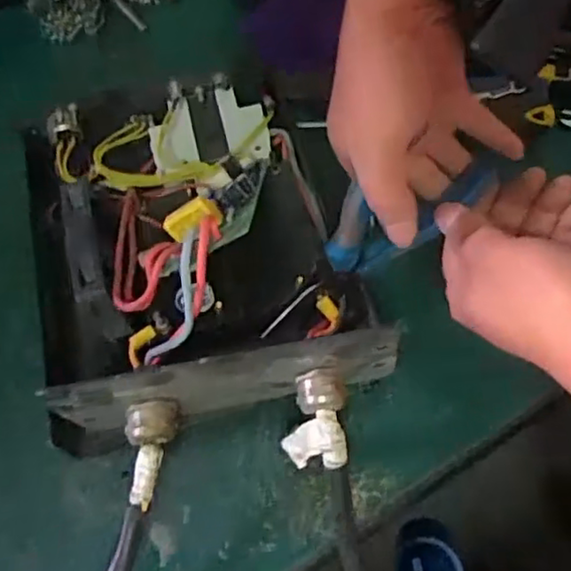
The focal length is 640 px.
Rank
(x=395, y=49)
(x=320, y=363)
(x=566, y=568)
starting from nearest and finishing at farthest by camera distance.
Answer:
1. (x=395, y=49)
2. (x=320, y=363)
3. (x=566, y=568)

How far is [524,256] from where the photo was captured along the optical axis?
291mm

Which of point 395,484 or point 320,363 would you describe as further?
point 395,484

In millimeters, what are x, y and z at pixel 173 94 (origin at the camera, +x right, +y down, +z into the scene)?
(-74, -126, 410)

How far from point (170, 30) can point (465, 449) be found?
0.426 m

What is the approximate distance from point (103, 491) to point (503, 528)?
913 mm

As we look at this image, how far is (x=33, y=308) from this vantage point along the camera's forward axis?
0.440m

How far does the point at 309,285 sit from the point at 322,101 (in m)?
0.205

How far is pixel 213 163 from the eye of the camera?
397mm

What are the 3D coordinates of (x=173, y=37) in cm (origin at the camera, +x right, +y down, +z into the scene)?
(-10.1, -22.3, 55.3)

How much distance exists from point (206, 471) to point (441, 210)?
0.651ft

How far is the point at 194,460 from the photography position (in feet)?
1.261

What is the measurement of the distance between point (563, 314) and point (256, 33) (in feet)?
1.223

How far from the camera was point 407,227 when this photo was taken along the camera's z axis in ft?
0.984

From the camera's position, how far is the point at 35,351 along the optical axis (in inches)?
16.91

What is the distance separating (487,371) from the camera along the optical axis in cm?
39.6

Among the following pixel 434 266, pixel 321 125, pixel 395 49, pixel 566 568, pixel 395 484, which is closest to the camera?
pixel 395 49

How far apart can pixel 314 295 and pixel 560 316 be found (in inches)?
5.26

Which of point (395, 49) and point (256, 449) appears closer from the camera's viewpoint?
point (395, 49)

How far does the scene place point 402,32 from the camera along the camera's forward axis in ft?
0.863

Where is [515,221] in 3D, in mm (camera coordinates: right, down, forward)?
(125, -36, 340)

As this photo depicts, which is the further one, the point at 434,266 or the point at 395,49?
the point at 434,266

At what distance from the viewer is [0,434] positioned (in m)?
0.404
